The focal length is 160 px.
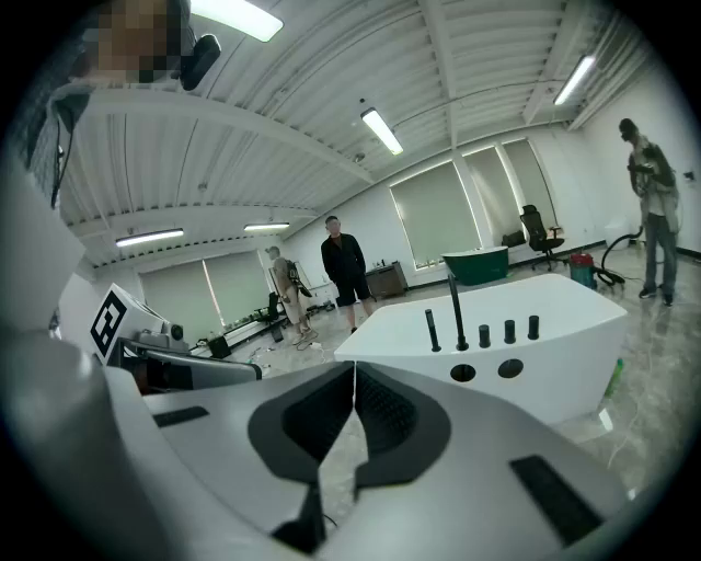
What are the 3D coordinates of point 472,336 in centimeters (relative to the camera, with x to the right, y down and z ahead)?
(55.1, 27.1, 63.6)

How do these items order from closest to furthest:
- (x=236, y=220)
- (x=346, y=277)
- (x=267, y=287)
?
(x=346, y=277), (x=236, y=220), (x=267, y=287)

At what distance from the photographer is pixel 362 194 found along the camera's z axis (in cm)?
408.1

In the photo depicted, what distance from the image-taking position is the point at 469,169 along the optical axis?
2.77 meters

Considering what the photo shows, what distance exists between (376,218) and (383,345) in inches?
148.32

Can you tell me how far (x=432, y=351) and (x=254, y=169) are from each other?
309.5cm

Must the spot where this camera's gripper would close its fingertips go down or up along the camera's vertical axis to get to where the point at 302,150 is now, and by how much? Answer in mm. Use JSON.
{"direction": "up", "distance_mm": 2007}

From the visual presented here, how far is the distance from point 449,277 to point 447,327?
338mm

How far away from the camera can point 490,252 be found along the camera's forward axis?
7.914ft

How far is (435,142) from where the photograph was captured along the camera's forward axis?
2684 millimetres

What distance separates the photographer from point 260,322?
171.82 inches

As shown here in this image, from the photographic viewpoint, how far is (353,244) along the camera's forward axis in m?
2.29

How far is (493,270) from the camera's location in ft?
8.13

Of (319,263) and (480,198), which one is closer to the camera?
(480,198)

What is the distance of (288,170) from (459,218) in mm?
3640

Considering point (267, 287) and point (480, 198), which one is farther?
point (267, 287)

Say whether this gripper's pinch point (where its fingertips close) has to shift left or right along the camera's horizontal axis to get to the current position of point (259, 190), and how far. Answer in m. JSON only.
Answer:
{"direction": "left", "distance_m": 1.755}

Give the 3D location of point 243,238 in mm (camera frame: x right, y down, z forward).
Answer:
(-3425, -1249, 4554)

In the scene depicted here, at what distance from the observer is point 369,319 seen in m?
1.34

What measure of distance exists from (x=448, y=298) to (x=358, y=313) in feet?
8.17

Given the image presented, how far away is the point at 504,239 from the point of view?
106.91 inches

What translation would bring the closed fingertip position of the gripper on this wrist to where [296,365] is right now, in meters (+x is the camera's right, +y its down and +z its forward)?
(-0.779, 1.165, 1.965)

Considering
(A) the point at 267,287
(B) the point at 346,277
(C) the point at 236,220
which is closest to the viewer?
(B) the point at 346,277

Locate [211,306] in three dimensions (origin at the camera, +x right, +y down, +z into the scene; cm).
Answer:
(-391.3, 78.5, 372.7)

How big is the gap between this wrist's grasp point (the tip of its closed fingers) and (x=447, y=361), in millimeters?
738

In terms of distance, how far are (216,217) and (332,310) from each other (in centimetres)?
370.1

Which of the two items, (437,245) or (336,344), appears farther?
(437,245)
